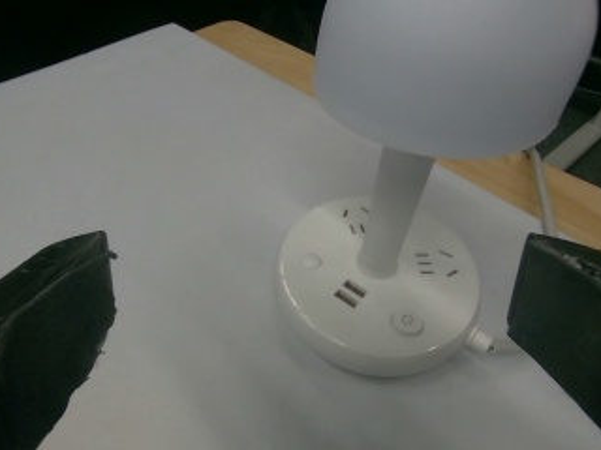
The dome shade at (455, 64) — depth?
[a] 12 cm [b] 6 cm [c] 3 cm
a
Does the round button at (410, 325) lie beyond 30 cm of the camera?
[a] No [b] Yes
a
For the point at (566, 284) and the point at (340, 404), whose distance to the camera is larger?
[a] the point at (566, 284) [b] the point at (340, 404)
b
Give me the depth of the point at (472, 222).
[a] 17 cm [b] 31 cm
b
